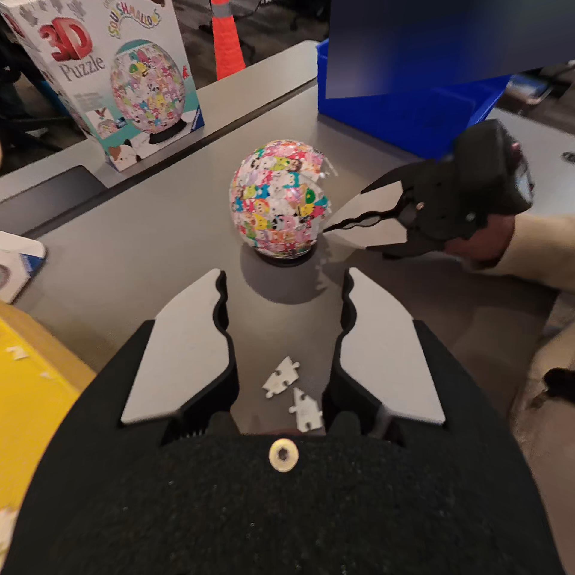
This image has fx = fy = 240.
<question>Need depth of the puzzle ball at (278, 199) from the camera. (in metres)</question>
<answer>approx. 0.224 m</answer>
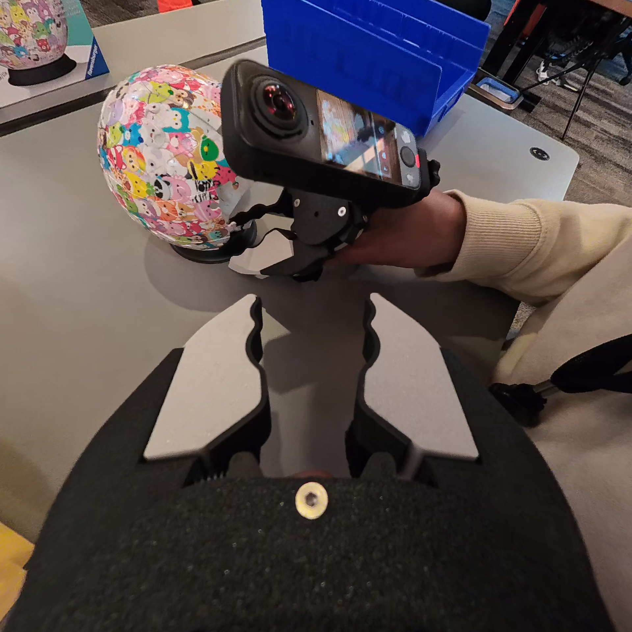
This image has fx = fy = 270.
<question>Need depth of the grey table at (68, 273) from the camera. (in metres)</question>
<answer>approx. 0.242 m</answer>
